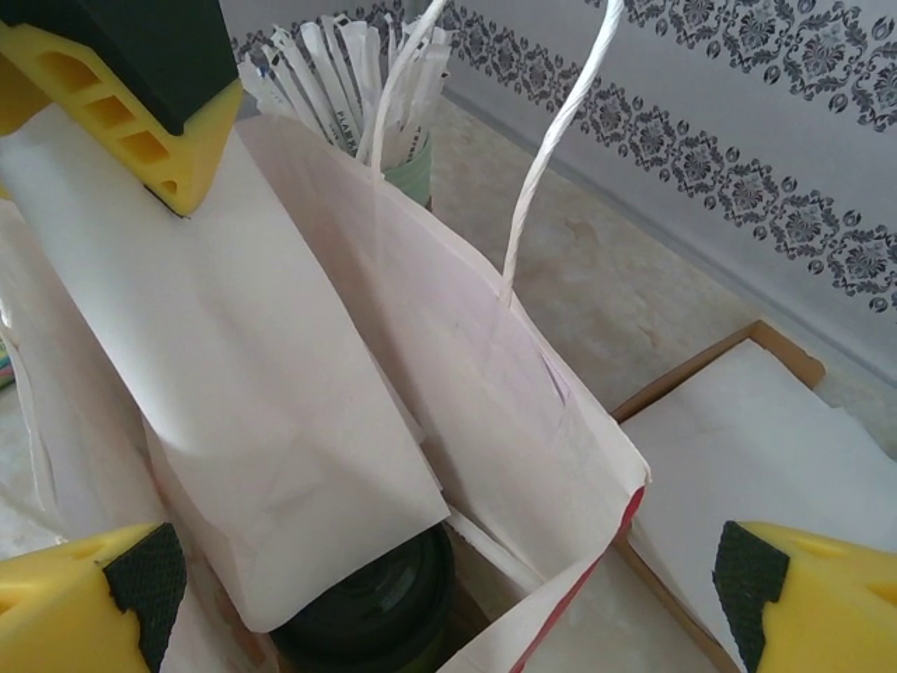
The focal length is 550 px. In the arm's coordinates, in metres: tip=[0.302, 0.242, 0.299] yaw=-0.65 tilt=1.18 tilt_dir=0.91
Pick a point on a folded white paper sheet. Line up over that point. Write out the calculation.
Folded white paper sheet: at (240, 380)
Going straight down, the gripper lands: below the image
Error right in the image ≈ -0.069 m
Error up in the image ≈ 0.079 m
Image right, in the arm's axes = (cos(yaw), sin(yaw)) = (cos(-0.65), sin(-0.65)) = (0.796, -0.605)
Image up, in the arm's axes = (-sin(yaw), cos(yaw)) = (0.605, 0.796)
Move = error right · image right + error up · image up = -0.069 · (0.796, -0.605) + 0.079 · (0.605, 0.796) = (-0.007, 0.105) m
Goal = tip + move = (0.302, 0.242) + (-0.007, 0.105) = (0.295, 0.347) m
Length of the move = √((-0.007)² + 0.105²) = 0.105 m
Lined up before the move (within 0.02 m)? 0.105 ≥ 0.02, so no
